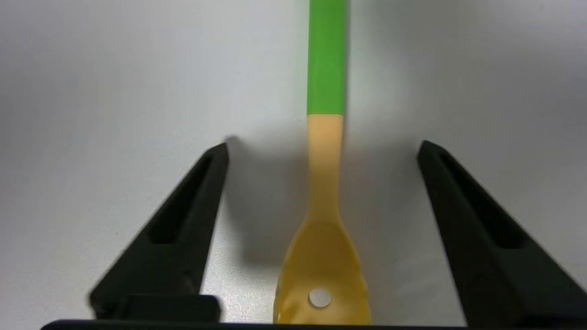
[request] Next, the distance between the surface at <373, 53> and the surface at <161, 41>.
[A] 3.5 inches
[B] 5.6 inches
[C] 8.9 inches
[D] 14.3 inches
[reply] [A]
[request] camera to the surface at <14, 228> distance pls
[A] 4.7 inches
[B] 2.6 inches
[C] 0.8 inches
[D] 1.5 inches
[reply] [A]
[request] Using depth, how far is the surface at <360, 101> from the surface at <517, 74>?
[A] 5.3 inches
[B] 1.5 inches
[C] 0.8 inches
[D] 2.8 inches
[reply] [D]
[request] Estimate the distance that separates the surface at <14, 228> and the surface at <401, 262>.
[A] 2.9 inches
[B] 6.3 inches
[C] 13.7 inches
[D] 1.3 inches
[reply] [B]
